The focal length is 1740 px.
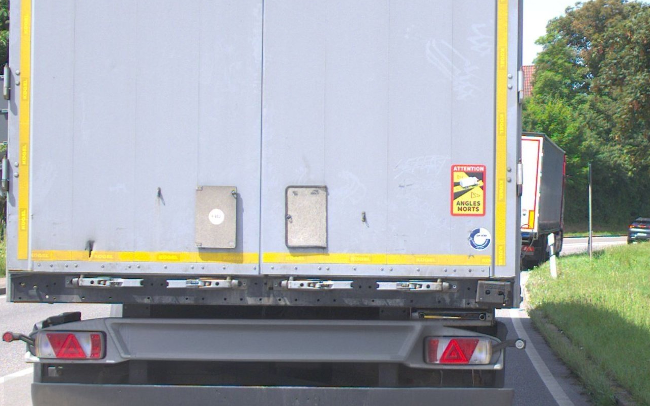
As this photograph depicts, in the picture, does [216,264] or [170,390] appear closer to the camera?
[216,264]

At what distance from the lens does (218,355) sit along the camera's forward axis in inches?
346

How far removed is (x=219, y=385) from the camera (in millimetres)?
9645

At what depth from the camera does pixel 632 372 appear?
1367cm

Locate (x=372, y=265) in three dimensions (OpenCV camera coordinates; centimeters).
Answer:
(23, 31, 848)

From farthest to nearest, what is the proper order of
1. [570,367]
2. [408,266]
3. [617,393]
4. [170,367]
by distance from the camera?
[570,367] > [617,393] > [170,367] > [408,266]

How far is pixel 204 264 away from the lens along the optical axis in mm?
8557

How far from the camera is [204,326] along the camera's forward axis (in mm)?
10497

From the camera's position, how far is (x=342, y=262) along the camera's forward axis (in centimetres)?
849

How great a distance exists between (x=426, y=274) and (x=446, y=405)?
695mm

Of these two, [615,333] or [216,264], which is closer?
[216,264]

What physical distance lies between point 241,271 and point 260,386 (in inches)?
37.8

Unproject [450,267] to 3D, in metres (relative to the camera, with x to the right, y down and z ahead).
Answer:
(0.61, 0.31, 8.46)

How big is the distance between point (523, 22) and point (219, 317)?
136 inches

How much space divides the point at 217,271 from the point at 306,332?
5.62 meters

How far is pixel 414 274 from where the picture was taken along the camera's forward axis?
8.58 metres

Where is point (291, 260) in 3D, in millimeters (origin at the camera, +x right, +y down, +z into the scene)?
(-168, 287, 8821)

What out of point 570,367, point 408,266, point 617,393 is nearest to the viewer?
point 408,266

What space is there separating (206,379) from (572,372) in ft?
24.6

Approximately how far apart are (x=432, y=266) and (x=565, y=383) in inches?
285

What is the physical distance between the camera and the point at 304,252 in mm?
8805

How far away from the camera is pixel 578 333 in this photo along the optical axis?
759 inches

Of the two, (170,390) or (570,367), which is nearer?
(170,390)
